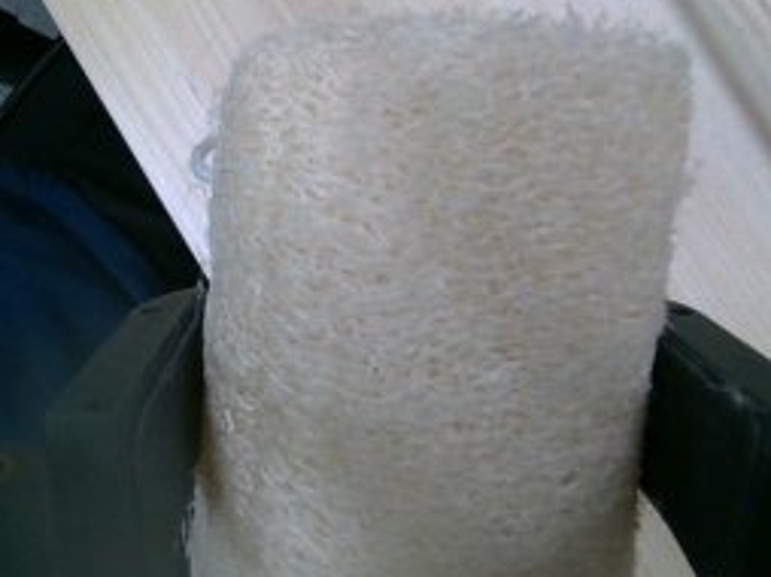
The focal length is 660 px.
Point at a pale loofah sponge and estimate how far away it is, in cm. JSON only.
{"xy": [450, 153], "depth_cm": 6.4}
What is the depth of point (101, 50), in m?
0.26
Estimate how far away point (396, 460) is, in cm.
7.1
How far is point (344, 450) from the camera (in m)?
0.07
